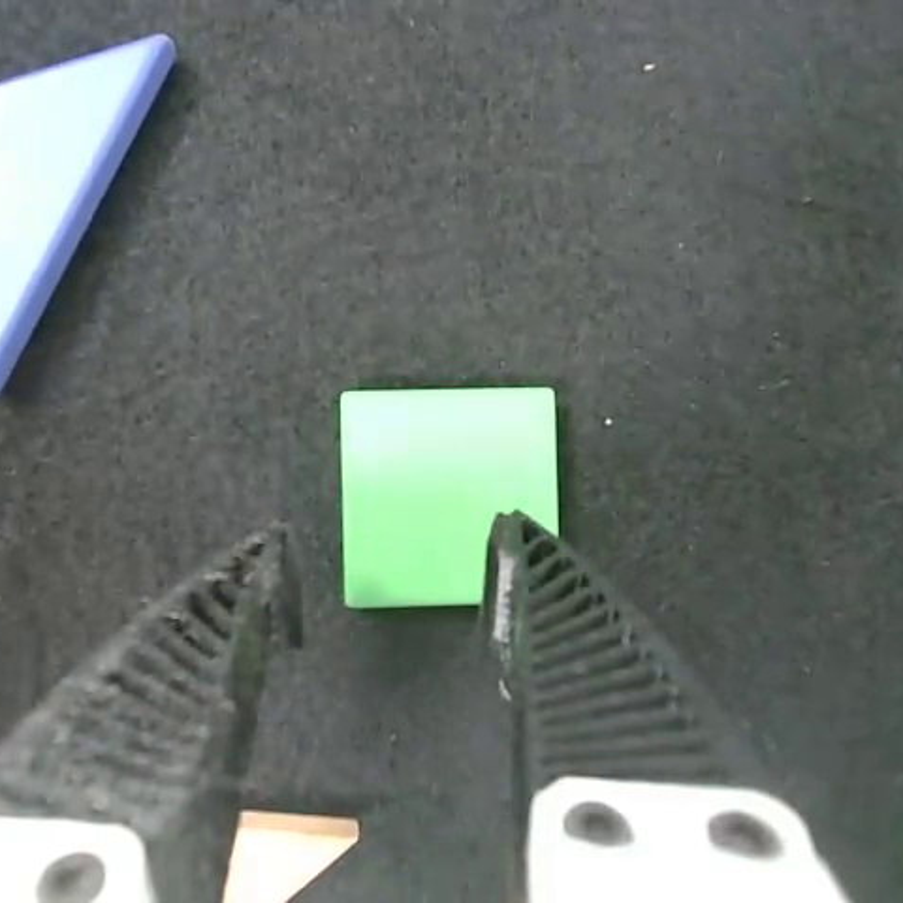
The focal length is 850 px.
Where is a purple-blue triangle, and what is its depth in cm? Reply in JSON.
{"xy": [31, 179], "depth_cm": 14.1}
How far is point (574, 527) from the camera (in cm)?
14.7
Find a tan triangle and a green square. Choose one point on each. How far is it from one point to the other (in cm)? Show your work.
Tan triangle: pixel (286, 853), depth ≈ 14.0 cm
Green square: pixel (448, 493), depth ≈ 14.0 cm
Difference in the image plane ≈ 6.4 cm
Depth difference = 14.0 - 14.0 = 0.0 cm
Straight-line distance = √(difference in the image plane² + depth difference²) = √(6.4² + 0.0²) = 6.4 cm
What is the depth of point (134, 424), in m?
0.15
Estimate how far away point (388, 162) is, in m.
0.15
